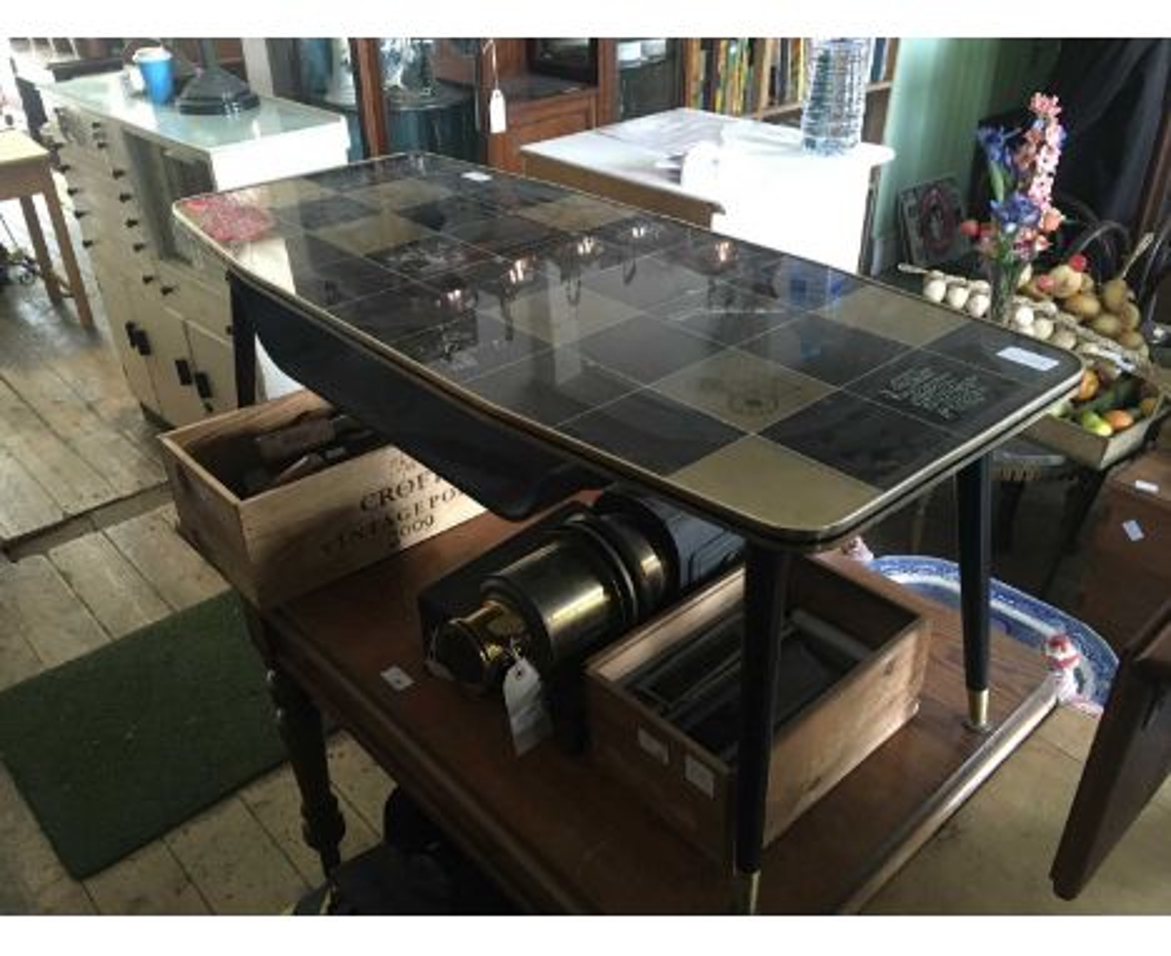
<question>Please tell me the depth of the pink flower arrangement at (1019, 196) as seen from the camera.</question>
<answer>235.5 cm</answer>
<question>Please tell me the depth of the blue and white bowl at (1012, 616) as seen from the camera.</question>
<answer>198.6 cm</answer>
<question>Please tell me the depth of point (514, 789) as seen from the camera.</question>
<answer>145.1 cm</answer>
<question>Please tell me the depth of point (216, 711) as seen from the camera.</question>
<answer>242.4 cm</answer>
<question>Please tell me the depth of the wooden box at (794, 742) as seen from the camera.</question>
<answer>133.7 cm</answer>
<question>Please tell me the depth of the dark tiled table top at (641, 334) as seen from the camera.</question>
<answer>141.5 cm</answer>
